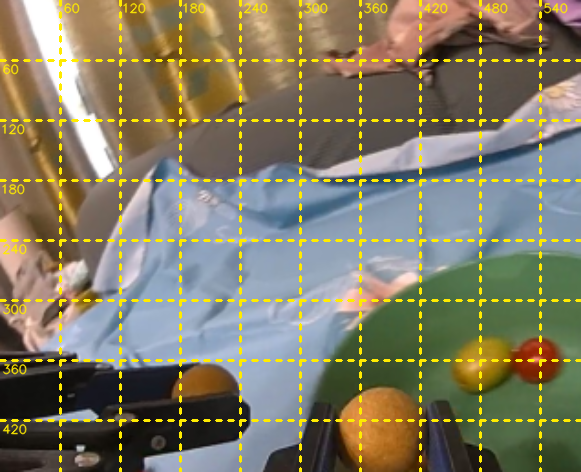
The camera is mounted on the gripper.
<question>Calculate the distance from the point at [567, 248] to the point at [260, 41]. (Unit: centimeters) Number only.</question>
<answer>93.5</answer>
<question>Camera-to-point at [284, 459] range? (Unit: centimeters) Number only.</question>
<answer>8.8</answer>
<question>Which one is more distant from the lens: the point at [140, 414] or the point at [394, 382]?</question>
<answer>point at [394, 382]</answer>
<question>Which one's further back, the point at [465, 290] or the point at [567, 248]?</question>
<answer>point at [567, 248]</answer>
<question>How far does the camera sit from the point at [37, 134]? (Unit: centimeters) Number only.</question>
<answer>116.5</answer>
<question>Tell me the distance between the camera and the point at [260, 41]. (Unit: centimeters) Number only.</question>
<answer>104.0</answer>
